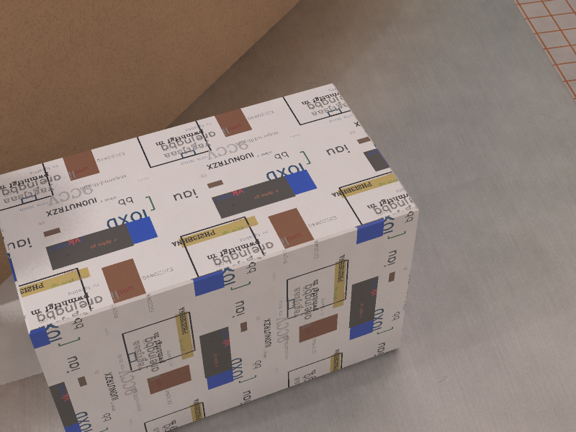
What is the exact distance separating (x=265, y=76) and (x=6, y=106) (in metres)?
0.159

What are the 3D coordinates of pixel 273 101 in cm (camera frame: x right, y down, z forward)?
(-0.5, -4.1, 33.3)

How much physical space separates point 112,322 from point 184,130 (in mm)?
78

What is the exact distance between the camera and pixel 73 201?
301mm

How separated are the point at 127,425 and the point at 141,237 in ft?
0.240

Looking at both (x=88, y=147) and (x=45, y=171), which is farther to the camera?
(x=88, y=147)

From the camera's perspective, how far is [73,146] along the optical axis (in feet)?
1.261

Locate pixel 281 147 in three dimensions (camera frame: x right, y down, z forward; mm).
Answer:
(-2, -23, 317)

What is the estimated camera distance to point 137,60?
39.9 centimetres

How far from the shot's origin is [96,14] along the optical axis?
1.191 ft

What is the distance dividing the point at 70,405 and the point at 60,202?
0.066 m

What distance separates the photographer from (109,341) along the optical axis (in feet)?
0.931

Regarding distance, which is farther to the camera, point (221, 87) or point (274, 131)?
point (221, 87)

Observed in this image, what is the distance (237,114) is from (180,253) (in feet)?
0.214

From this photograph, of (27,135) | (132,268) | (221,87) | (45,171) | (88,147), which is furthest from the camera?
(221,87)

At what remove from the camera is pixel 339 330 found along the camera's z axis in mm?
331

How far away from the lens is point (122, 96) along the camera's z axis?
1.314 ft

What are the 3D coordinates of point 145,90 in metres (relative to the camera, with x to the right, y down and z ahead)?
(-0.063, -0.056, 0.414)

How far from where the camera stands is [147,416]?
322 mm

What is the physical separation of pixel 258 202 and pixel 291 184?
1.3cm

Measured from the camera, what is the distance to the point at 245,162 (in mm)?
312

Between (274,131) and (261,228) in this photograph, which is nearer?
(261,228)

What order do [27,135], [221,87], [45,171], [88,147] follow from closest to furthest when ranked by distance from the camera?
1. [45,171]
2. [27,135]
3. [88,147]
4. [221,87]
